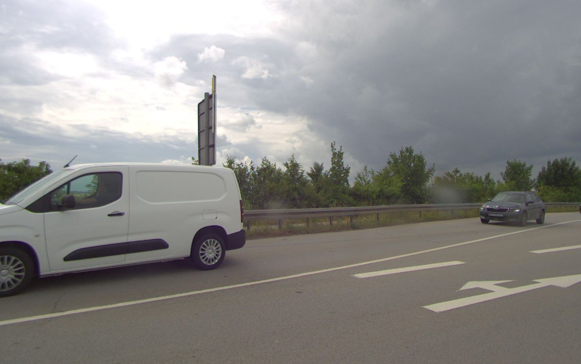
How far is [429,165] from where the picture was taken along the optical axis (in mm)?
29332

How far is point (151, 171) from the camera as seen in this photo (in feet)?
19.8

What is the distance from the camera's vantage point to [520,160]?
41.4m

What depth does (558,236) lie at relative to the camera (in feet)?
43.6

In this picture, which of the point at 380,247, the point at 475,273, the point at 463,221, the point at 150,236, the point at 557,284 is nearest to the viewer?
the point at 150,236

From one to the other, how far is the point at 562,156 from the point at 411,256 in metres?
49.1

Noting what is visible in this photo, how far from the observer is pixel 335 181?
23.9 meters

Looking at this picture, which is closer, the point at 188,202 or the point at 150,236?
the point at 150,236

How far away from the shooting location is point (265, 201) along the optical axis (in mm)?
7449

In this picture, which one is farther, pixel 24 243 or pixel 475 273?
pixel 475 273

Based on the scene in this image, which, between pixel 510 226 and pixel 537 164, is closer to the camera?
pixel 510 226

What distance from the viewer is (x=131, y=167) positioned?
5.94 m

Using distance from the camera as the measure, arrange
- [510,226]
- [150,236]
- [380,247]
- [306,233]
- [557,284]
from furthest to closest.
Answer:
1. [510,226]
2. [306,233]
3. [380,247]
4. [557,284]
5. [150,236]

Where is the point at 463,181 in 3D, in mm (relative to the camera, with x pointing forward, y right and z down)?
(33769, 15157, -40)

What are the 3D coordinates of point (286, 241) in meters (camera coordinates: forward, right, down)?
(9.87, -0.11, 1.52)

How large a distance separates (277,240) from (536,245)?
23.9 feet

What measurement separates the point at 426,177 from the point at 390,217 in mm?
13941

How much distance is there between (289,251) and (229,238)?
216cm

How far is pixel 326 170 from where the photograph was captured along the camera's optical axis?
23473mm

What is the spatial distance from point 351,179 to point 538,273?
2130 cm

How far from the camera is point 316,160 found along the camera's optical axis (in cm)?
2280

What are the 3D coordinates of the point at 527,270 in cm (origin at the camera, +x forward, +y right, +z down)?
(735, 451, 162)

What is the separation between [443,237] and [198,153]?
405 inches
